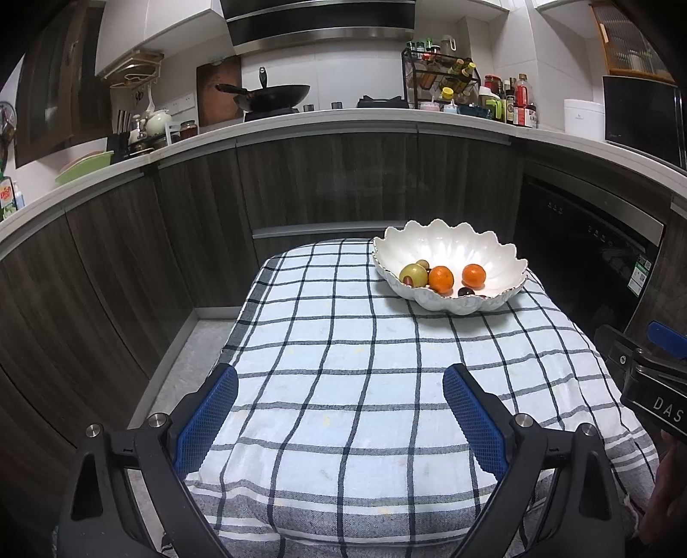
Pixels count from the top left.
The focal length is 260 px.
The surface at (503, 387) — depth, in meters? 0.263m
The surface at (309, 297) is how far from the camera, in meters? 0.449m
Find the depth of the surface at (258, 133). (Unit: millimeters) 703mm
